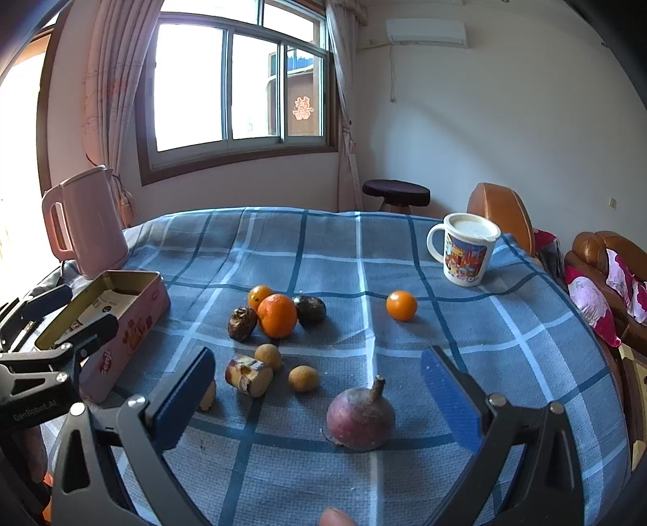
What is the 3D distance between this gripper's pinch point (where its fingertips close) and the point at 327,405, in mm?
103

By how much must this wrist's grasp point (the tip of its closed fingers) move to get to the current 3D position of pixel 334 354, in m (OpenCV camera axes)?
(0.018, 0.044, 0.120)

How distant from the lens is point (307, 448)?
0.528ft

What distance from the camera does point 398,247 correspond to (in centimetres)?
43.1

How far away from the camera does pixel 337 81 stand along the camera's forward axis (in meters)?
1.81

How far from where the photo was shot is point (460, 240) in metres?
0.32

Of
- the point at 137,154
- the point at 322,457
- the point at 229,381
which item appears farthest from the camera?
the point at 137,154

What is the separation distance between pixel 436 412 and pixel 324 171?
2330 mm

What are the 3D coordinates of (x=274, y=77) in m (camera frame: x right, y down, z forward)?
(-0.326, -1.568, 1.463)

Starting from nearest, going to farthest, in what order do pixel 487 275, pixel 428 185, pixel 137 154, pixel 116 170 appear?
1. pixel 487 275
2. pixel 116 170
3. pixel 137 154
4. pixel 428 185

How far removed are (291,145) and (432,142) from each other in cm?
136.8

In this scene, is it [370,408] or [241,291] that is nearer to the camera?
[370,408]

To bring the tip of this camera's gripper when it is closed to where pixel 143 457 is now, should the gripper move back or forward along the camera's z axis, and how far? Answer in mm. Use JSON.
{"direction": "back", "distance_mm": 89}

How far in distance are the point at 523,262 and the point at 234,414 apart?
0.47m

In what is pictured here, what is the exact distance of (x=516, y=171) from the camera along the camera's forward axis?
1577 mm

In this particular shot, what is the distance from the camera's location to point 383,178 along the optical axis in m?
2.45

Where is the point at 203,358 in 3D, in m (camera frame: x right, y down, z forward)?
(-0.049, 0.036, 0.097)

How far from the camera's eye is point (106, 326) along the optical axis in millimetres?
116

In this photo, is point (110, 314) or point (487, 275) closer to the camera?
point (110, 314)

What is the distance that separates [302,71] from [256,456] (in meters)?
2.56

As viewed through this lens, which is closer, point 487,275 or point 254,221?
point 487,275

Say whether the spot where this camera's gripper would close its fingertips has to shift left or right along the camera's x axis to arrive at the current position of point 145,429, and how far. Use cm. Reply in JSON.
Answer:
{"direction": "left", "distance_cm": 5.3}

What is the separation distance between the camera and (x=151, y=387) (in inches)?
7.66

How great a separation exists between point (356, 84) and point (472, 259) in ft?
8.81

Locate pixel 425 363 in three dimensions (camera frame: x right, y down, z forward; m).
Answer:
(0.053, 0.041, 0.106)

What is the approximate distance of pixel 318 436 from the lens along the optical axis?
0.17m

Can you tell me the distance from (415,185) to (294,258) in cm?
213.3
